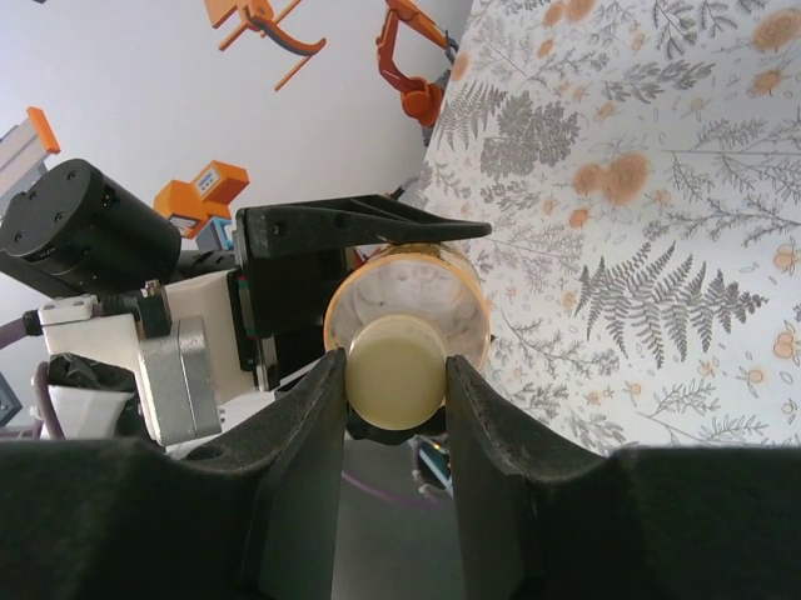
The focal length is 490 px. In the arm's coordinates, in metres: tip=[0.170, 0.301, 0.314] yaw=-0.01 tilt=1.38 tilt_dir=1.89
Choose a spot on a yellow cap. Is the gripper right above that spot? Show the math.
Yellow cap: pixel (394, 375)
Where the gripper would land: (397, 361)
Error right in the image ~ 0.006 m
Error up in the image ~ -0.006 m
Image right, in the arm's axes = (cos(yaw), sin(yaw)) = (cos(-0.01), sin(-0.01)) = (1.000, -0.010)
Image up, in the arm's axes = (-sin(yaw), cos(yaw)) = (0.010, 1.000)
Move = error right * image right + error up * image up = 0.006 * (1.000, -0.010) + (-0.006) * (0.010, 1.000) = (0.006, -0.006) m
Goal = tip + move = (0.170, 0.301) + (0.006, -0.006) = (0.176, 0.295) m
Distance to move = sqrt(0.006**2 + (-0.006)**2) = 0.008 m
Lined up (within 0.02 m)? 0.008 < 0.02, so yes
